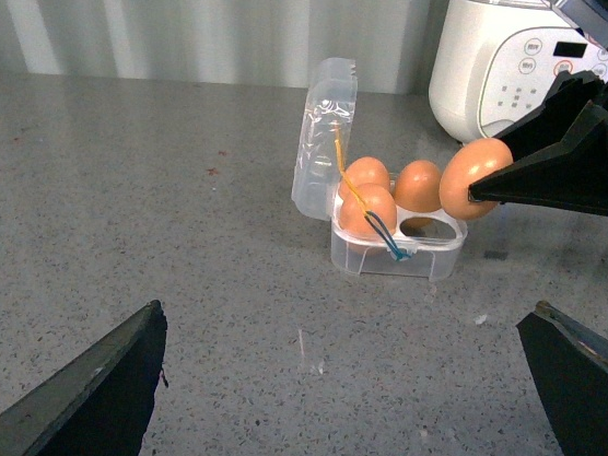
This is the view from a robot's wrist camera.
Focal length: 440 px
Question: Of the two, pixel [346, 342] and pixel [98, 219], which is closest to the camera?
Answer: Pixel [346, 342]

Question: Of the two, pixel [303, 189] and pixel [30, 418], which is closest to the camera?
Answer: Pixel [30, 418]

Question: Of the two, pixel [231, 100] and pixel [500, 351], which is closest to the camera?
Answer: Pixel [500, 351]

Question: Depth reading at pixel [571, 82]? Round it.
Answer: 26 centimeters

